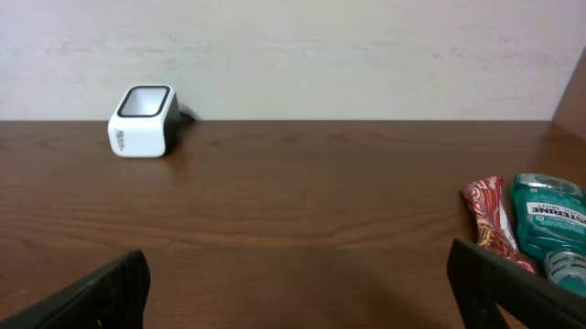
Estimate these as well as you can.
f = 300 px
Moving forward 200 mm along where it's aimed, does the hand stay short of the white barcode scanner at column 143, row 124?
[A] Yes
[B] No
A
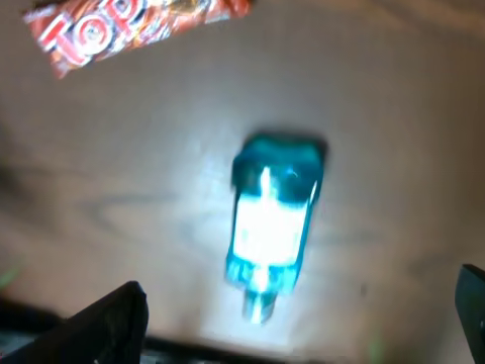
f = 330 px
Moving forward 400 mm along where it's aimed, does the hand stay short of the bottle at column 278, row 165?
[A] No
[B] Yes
A
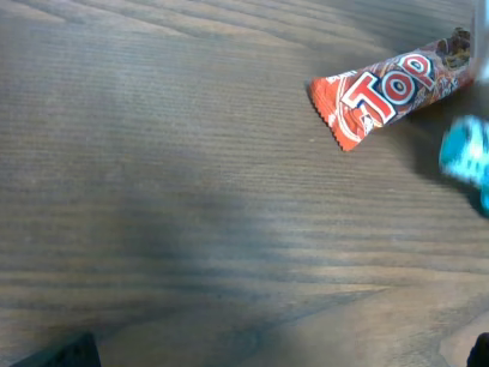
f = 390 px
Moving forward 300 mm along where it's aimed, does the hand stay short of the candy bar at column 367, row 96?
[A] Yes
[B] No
B
